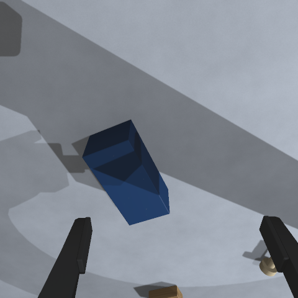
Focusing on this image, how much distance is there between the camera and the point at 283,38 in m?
0.24

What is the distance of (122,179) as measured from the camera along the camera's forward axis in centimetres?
27.7

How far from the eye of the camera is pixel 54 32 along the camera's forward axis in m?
0.24

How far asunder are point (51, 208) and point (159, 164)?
0.503 ft

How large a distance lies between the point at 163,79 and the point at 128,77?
0.03 m

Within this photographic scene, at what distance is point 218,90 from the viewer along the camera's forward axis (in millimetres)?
268

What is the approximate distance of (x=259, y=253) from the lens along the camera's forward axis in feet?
1.32

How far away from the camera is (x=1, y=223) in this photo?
1.228ft

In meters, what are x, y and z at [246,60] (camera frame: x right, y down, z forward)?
(0.087, -0.078, 0.252)

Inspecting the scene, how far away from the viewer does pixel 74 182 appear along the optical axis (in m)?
0.33

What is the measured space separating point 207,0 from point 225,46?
0.133 ft

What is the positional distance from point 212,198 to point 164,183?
64mm

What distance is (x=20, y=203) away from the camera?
353mm

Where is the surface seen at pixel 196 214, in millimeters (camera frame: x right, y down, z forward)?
(60, 83, 360)

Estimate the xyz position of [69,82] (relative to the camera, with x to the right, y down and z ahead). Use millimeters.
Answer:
(-75, -63, 264)

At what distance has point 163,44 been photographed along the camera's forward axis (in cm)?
24.5
